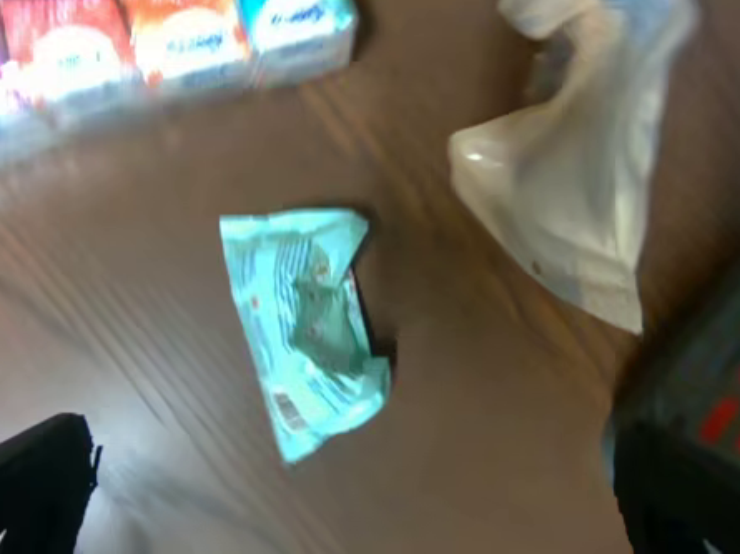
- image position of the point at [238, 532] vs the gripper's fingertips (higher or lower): Lower.
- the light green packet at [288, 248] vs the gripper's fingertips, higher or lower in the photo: Higher.
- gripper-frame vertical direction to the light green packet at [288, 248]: Down.
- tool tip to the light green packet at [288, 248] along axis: 0.172 m.
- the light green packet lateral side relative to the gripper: Left.
